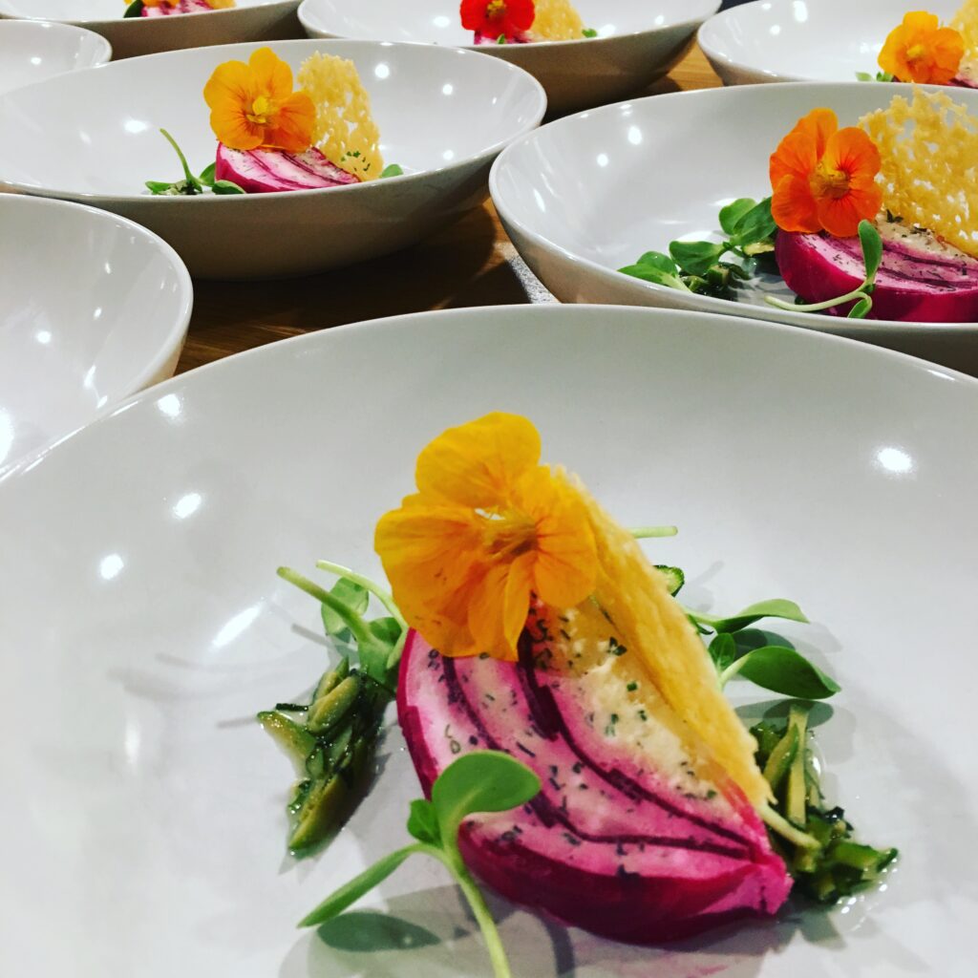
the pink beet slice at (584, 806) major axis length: 7.9 cm
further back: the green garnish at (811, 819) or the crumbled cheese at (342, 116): The crumbled cheese
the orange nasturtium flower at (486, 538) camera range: 27.4 cm
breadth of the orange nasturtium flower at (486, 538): 4.6 cm
